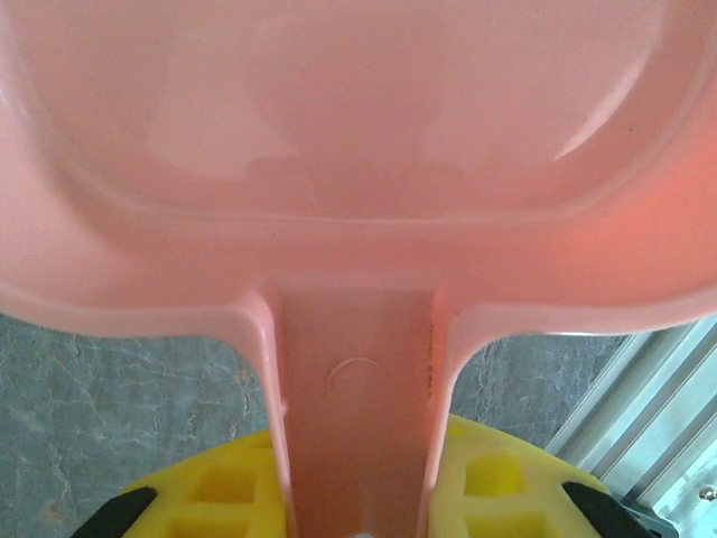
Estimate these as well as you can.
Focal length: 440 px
### What is the depth value of pixel [157, 194]?
0.082 m.

### please estimate depth for pixel [100, 427]
0.276 m.

### I want to know how far pixel [680, 269] is from pixel [75, 155].
0.099 m.

### distance from camera to pixel [75, 155]?
0.078 m.

### Estimate how far from the lens pixel [680, 269] is.
0.061 m.

### How far back from the lens is pixel [76, 126]?
0.077 m.

### What's the camera depth reading for pixel [598, 138]?
0.077 m.

